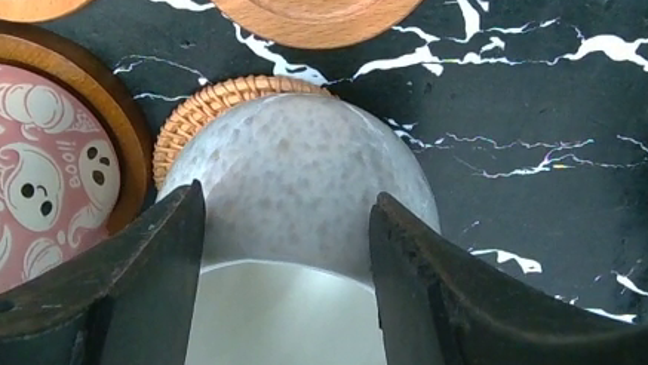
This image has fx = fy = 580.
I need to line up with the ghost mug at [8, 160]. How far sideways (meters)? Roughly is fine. 0.09 meters to the left
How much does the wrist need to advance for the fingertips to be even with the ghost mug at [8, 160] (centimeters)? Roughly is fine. 3 centimeters
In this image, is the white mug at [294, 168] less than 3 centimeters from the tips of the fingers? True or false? true
